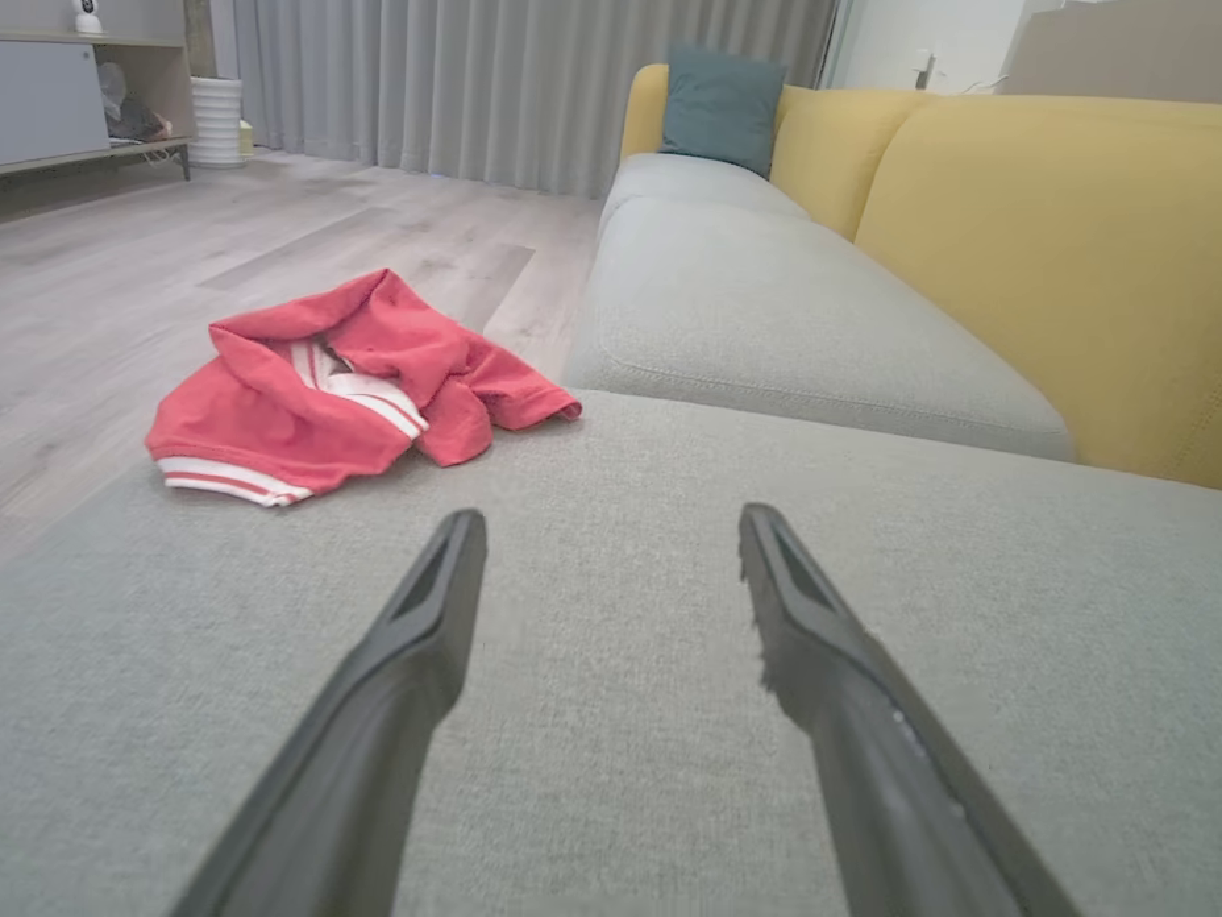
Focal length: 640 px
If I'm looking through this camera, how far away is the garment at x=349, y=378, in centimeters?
37.4
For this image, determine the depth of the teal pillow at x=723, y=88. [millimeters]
2451
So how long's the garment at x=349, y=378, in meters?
0.194
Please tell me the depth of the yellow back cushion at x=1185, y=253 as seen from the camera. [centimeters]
62.7
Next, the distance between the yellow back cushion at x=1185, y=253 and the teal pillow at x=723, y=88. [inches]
87.4
